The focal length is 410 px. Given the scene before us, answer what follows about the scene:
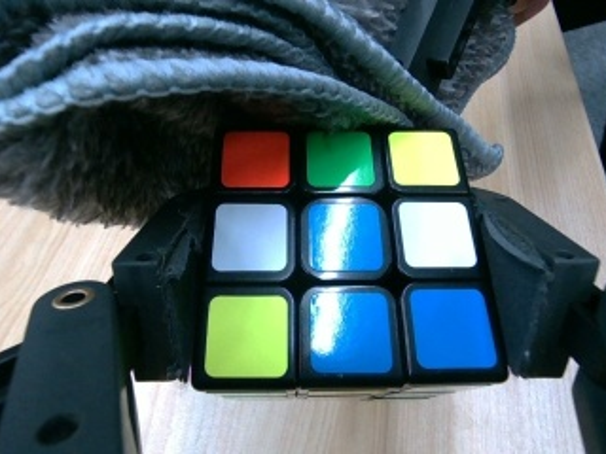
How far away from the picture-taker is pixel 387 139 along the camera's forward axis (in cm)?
9.7

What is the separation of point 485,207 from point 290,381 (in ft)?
0.189

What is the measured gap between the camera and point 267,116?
0.098m

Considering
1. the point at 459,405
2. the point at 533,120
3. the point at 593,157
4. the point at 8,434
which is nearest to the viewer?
the point at 8,434

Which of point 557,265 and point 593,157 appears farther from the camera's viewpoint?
point 593,157

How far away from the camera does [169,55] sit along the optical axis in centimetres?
7.8

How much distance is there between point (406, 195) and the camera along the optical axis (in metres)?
0.093

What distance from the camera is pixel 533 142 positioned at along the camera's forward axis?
0.249 metres

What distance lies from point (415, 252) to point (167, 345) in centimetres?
5.3

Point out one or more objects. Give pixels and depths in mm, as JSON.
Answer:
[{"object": "puzzle cube", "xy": [347, 260], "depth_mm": 87}, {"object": "cloth", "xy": [142, 86], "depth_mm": 74}]

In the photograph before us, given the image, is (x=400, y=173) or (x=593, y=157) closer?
(x=400, y=173)

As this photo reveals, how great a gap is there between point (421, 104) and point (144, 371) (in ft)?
0.283

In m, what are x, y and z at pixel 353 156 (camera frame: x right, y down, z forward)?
(0.012, -0.017, 0.096)

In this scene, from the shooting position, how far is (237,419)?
190 millimetres

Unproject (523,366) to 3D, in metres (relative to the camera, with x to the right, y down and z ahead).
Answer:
(0.041, 0.026, 0.074)

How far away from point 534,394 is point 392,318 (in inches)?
5.15

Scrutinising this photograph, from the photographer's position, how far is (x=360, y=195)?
0.303ft

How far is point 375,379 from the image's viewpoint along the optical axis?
0.077 meters
